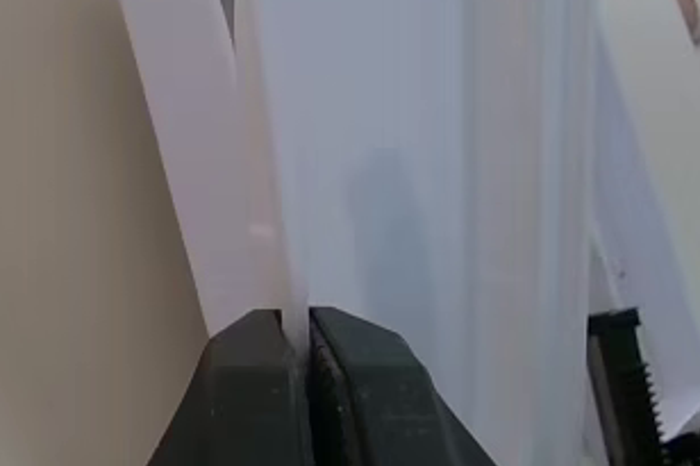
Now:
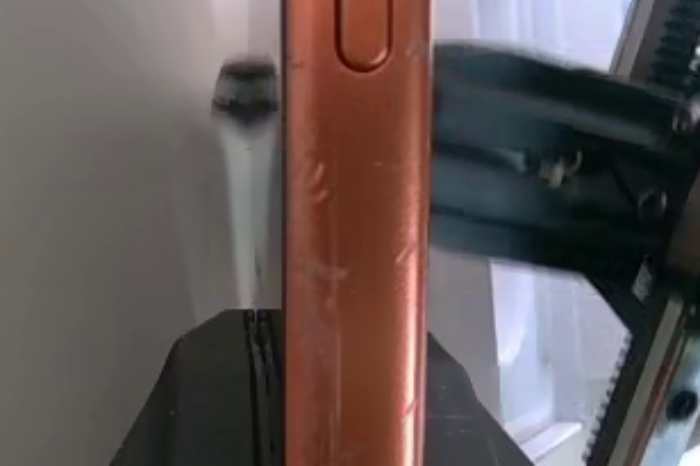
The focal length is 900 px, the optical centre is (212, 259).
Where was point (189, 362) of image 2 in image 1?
on the gripper
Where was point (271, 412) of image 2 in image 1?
on the gripper
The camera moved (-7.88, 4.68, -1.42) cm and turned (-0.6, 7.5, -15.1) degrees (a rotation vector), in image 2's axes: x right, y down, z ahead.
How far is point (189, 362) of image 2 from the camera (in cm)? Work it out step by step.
Same point in image 1: it moves with the camera, so can't triangulate
Depth by eye ≈ 7.8 cm
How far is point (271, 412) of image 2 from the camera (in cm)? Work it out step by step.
Same point in image 1: it moves with the camera, so can't triangulate
Depth by eye ≈ 7.1 cm
